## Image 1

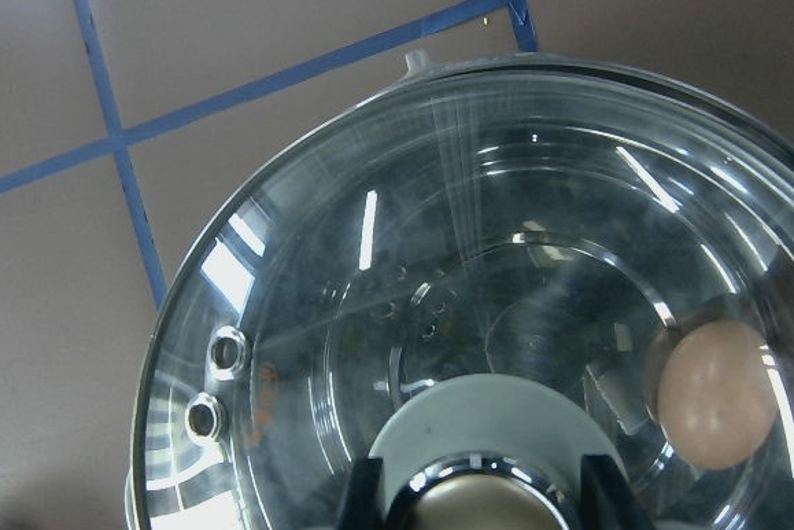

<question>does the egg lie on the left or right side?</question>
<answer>right</answer>
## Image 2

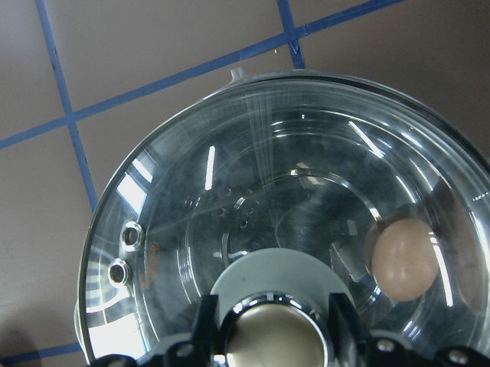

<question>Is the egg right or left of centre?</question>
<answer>right</answer>
